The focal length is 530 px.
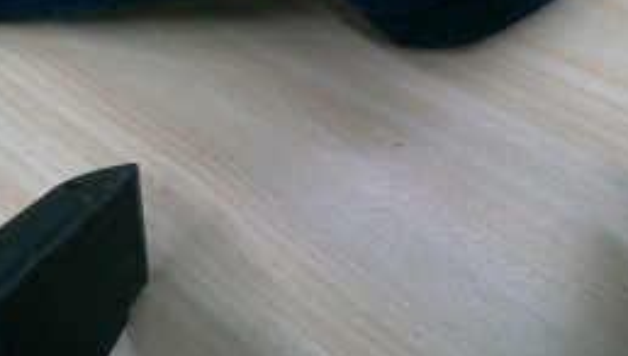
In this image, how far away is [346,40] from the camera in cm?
12.1

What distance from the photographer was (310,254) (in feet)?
0.332

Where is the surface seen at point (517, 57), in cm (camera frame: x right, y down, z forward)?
(4.7, -2.8, 11.7)

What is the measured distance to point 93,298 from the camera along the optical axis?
0.224 ft

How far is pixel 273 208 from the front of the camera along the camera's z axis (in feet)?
0.345

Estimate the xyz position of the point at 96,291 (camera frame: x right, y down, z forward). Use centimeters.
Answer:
(-2.7, 1.4, 6.8)

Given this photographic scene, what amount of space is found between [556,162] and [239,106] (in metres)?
0.068

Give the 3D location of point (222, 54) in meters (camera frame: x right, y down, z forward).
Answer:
(-0.021, -0.028, 0.121)

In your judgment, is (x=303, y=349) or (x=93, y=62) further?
(x=93, y=62)

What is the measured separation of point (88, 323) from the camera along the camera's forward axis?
68 mm

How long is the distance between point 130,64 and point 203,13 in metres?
0.021

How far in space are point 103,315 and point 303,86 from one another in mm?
64

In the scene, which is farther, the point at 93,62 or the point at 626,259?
the point at 93,62

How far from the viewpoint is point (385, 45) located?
120 mm

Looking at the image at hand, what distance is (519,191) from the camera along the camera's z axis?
10.4 cm

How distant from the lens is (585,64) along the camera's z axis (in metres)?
0.116

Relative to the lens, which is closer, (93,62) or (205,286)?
(205,286)

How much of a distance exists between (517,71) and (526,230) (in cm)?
3.7

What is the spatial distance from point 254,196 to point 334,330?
3.0 cm

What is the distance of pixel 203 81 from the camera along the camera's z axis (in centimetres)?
11.8

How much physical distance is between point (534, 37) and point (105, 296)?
0.104 meters
